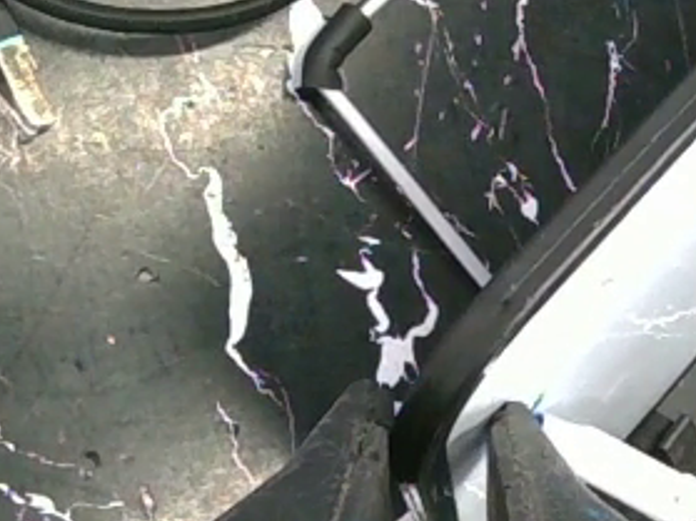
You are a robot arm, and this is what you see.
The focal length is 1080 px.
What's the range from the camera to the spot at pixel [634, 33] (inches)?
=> About 13.3 in.
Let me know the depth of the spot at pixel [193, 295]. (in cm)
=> About 29.7 cm.
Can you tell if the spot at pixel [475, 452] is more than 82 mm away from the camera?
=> Yes.
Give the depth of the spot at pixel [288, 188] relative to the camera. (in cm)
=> About 30.5 cm.
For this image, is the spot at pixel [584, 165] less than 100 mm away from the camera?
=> No.
